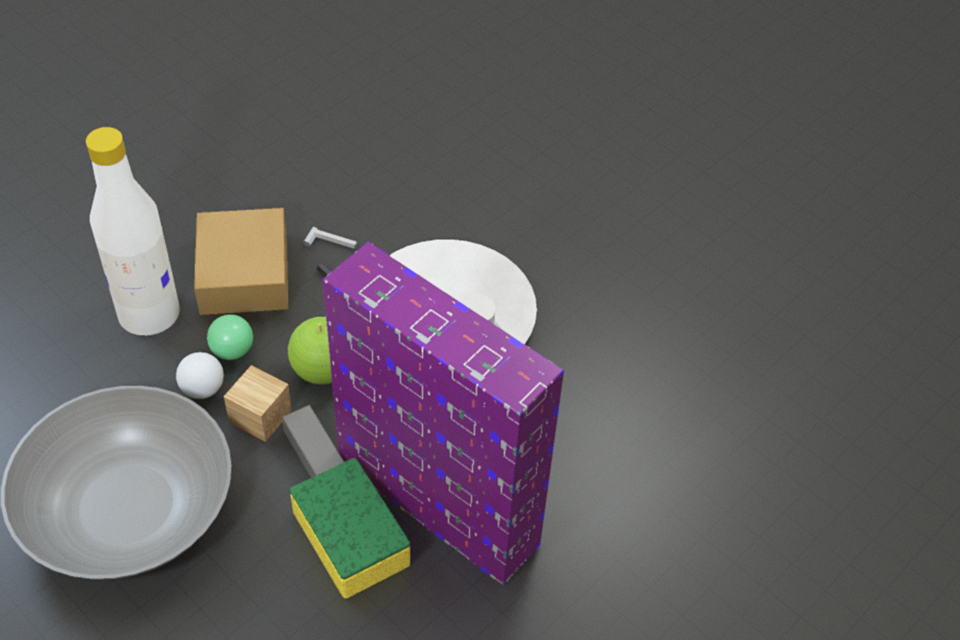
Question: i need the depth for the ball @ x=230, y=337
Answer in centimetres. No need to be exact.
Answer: 123

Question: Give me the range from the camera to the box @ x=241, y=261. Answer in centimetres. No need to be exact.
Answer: 129

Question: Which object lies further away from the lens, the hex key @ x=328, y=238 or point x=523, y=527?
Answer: hex key @ x=328, y=238

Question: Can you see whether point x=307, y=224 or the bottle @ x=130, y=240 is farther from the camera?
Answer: point x=307, y=224

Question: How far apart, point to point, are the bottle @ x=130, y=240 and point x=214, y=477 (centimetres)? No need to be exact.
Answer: 23

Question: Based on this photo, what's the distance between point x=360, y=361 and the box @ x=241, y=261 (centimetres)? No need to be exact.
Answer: 30

